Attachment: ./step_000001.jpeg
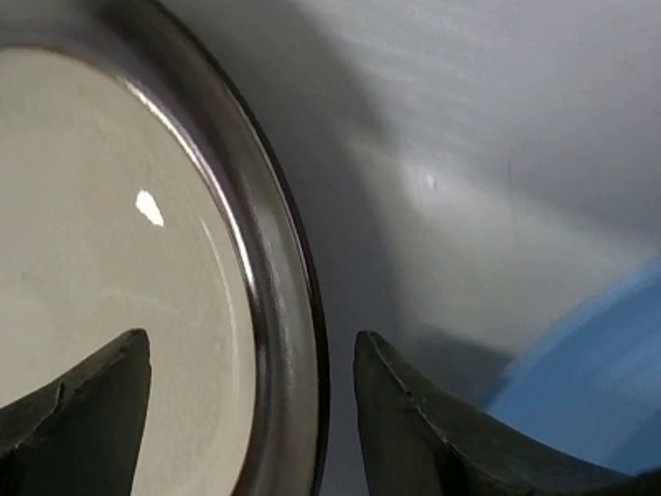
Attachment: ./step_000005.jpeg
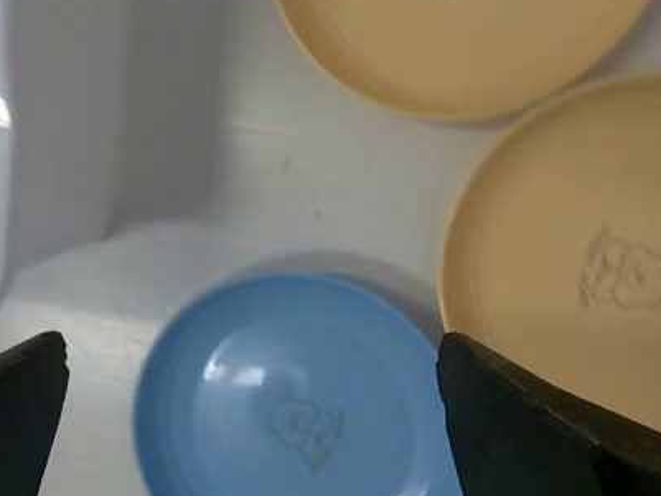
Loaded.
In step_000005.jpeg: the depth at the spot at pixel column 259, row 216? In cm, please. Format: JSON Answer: {"result_cm": 38.8}
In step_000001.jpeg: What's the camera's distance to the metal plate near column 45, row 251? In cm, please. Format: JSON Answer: {"result_cm": 21.9}
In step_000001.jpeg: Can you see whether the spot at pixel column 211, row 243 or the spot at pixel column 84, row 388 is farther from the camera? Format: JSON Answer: {"result": "spot at pixel column 211, row 243"}
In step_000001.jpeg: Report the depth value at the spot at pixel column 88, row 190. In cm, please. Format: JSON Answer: {"result_cm": 20.2}
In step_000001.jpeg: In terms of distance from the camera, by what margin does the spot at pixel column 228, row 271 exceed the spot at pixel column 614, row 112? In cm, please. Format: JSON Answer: {"result_cm": 4.4}
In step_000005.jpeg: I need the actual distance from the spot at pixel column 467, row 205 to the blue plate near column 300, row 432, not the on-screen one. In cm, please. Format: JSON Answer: {"result_cm": 16.8}
